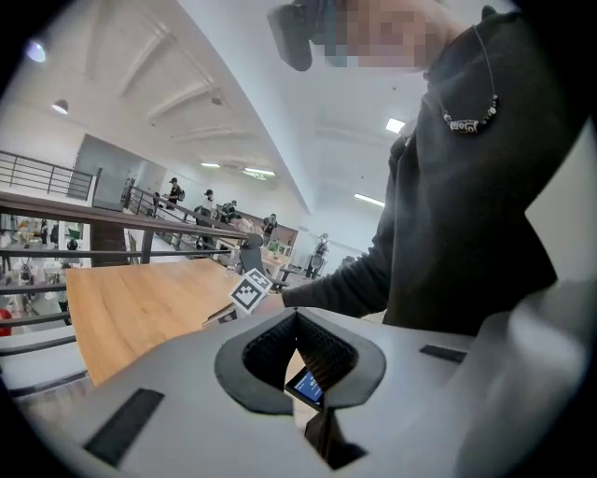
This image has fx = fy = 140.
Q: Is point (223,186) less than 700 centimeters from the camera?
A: Yes
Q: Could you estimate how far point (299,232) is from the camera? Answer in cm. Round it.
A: 411 centimeters
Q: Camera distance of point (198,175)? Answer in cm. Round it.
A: 424 centimeters
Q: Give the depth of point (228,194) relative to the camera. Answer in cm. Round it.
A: 430 centimeters
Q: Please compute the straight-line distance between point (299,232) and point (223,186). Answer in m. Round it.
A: 3.09 meters
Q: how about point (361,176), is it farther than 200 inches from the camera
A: No
